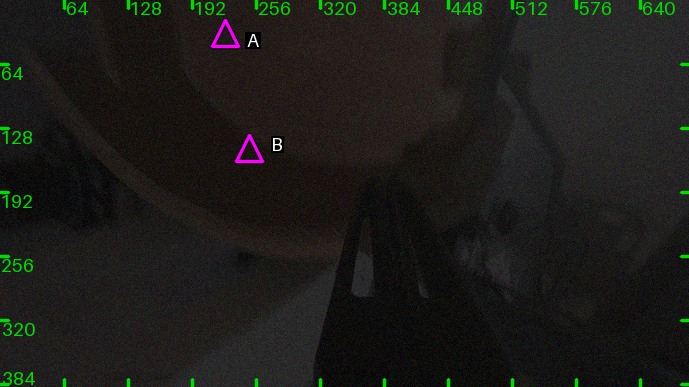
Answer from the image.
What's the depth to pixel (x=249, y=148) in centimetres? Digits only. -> 30.6
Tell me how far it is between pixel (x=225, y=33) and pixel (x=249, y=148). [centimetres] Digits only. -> 9.6
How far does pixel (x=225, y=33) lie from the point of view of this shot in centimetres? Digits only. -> 28.8
